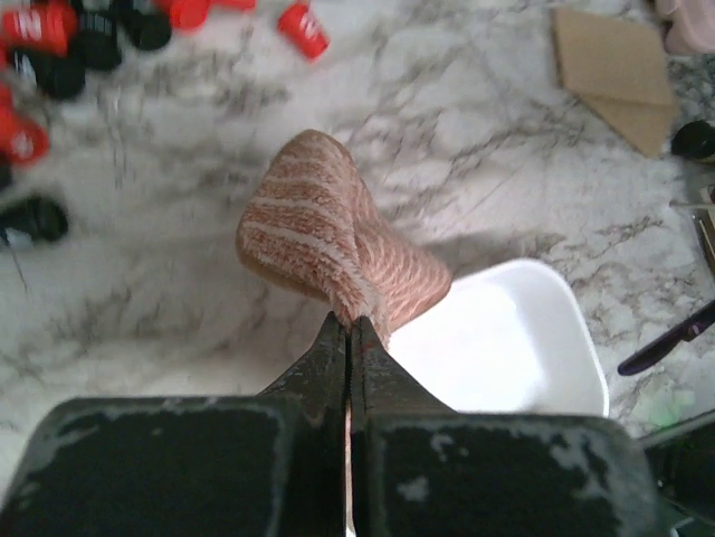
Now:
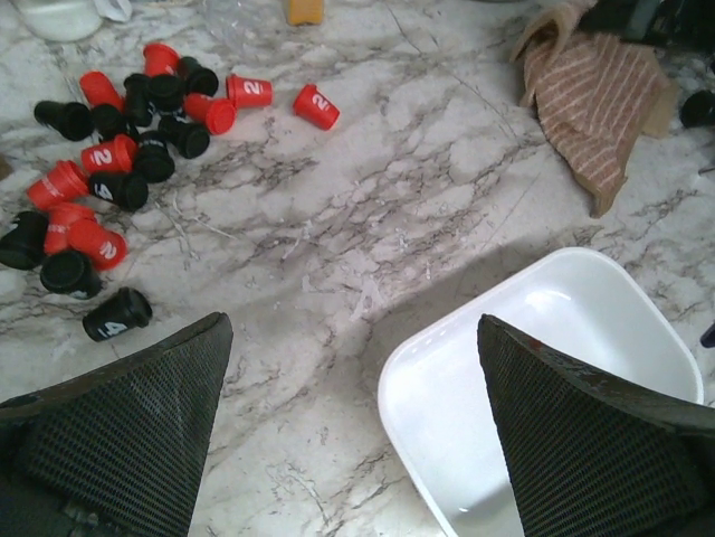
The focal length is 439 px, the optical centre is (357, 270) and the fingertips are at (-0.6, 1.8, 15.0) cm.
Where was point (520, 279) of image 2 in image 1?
[472, 281]
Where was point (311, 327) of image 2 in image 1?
[245, 280]
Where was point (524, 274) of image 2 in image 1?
[477, 278]
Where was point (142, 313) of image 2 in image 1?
[53, 228]
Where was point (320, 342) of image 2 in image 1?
[251, 298]
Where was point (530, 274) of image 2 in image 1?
[482, 279]
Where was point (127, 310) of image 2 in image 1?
[35, 222]
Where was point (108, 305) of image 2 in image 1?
[12, 214]
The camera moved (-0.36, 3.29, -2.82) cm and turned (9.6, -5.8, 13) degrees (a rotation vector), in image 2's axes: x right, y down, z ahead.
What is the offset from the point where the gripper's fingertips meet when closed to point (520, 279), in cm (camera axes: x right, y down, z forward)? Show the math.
Same point in image 1: (472, 281)
Lens distortion: small
Without the rotation = (472, 281) rotated by (-9.6, 5.8, -13) degrees = (531, 324)
Parallax in y = 324 - 279 = 45 px
Pixels from centre = 324 - 270 = 54 px
Depth = (focal length * move down - pixels from centre * move ahead) / parallax = (439 * 3.29 - 54 * (-2.82)) / 45 = (1444.31 - (-152.28)) / 45 = 1596.59 / 45 = 35.5 cm
Right of the camera = (x - centre x) * depth / focal length = (520 - 357) * 35.5 / 439 = 13.2 cm
Down from the camera = (y - centre y) * depth / focal length = (279 - 270) * 35.5 / 439 = 0.7 cm
Offset = (right, down, depth) - fingertips = (13.2, 0.7, 35.5) - (-0.6, 1.8, 15.0) = (13.8, -1.1, 20.5) cm
Between the fingers? no
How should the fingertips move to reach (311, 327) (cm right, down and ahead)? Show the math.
Same point in image 1: (245, 280)
Lens distortion: small
Without the rotation = (245, 280) rotated by (-9.6, 5.8, -13) degrees = (303, 373)
Parallax in y = 373 - 327 = 46 px
Pixels from centre = 373 - 270 = 103 px
Depth = (focal length * move down - pixels from centre * move ahead) / parallax = (439 * 3.29 - 103 * (-2.82)) / 46 = (1444.31 - (-290.46)) / 46 = 1734.77 / 46 = 37.7 cm
Right of the camera = (x - centre x) * depth / focal length = (311 - 357) * 37.7 / 439 = -4.0 cm
Down from the camera = (y - centre y) * depth / focal length = (327 - 270) * 37.7 / 439 = 4.9 cm
Offset = (right, down, depth) - fingertips = (-4.0, 4.9, 37.7) - (-0.6, 1.8, 15.0) = (-3.4, 3.1, 22.7) cm
Between the fingers? no
